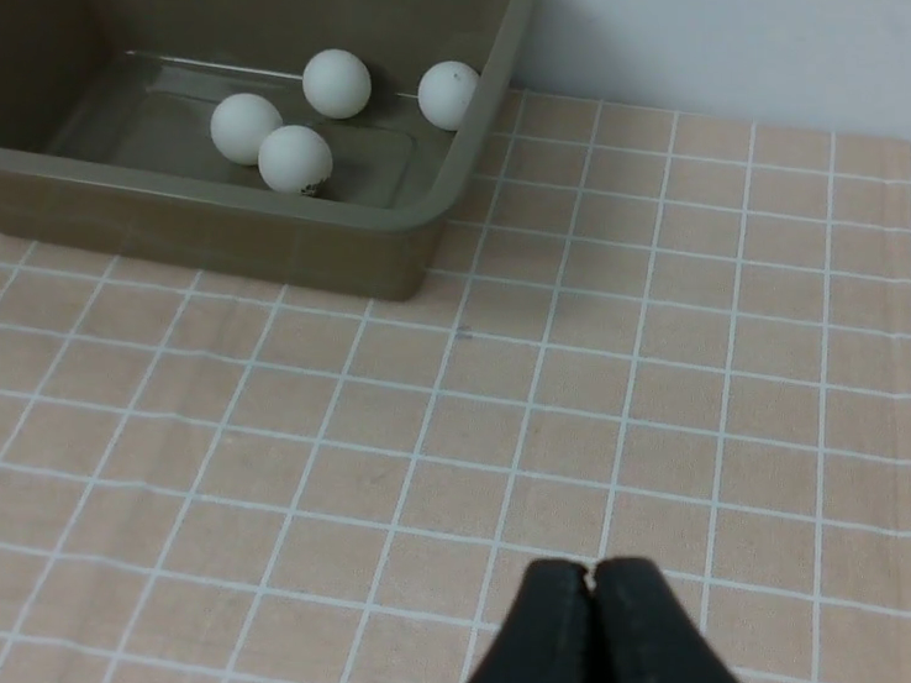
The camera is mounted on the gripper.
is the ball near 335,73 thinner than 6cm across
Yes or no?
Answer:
yes
